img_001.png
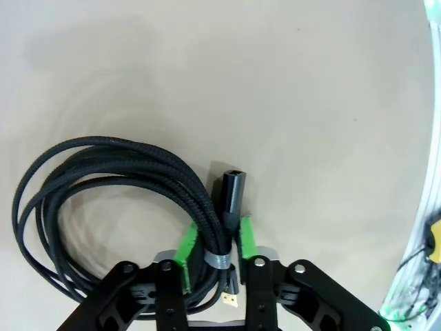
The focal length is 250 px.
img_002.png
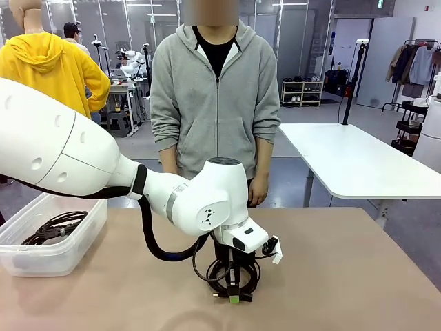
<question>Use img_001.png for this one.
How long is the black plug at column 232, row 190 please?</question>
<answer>3 centimetres</answer>
